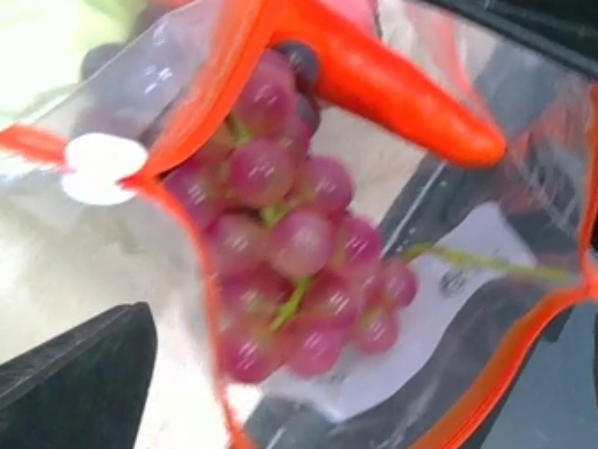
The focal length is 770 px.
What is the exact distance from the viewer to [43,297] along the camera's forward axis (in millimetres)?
387

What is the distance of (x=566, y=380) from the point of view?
0.477 metres

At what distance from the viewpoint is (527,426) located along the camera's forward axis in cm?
46.4

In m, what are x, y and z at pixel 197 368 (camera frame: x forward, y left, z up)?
(0.408, 0.050, -0.073)

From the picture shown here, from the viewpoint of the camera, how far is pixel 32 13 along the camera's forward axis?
11.45 inches

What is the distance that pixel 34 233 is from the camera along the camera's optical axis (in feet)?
1.273

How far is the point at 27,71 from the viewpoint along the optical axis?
292 mm

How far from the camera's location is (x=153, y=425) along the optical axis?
398 mm

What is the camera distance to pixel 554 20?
0.466 feet

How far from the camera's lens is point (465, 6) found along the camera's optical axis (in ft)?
0.469
